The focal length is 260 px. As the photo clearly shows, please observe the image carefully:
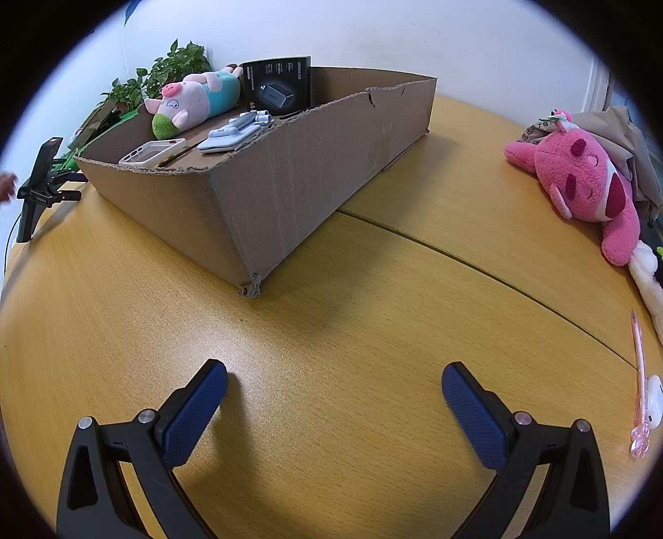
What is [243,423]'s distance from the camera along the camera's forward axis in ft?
0.324

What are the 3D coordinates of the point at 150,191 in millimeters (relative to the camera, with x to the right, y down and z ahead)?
(-101, -53, 107)

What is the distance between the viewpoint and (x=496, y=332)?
124 mm

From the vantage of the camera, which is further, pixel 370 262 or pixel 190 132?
pixel 190 132

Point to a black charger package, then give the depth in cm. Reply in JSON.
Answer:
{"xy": [277, 85], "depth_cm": 28.6}

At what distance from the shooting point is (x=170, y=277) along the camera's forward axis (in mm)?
149

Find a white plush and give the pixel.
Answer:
(650, 282)

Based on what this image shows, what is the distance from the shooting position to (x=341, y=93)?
34.4 centimetres

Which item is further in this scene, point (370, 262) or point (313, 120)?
point (370, 262)

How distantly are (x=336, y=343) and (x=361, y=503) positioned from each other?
78 millimetres

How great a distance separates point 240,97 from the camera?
0.349 m

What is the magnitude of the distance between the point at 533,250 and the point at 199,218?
0.786 ft

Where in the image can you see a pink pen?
[640,381]

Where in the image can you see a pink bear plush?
(588, 186)

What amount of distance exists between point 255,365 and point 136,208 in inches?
6.24

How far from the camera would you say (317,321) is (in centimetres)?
13.1

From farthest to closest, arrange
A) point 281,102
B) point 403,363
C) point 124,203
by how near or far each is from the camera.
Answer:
point 281,102 → point 124,203 → point 403,363

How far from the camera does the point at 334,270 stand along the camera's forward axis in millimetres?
151

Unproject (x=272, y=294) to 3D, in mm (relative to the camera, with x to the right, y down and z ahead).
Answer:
(-34, 4, 141)

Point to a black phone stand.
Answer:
[39,186]

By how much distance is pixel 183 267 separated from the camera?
15.4 cm

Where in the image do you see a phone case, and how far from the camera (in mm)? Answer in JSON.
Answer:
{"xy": [151, 151], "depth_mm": 272}

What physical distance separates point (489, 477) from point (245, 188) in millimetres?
171
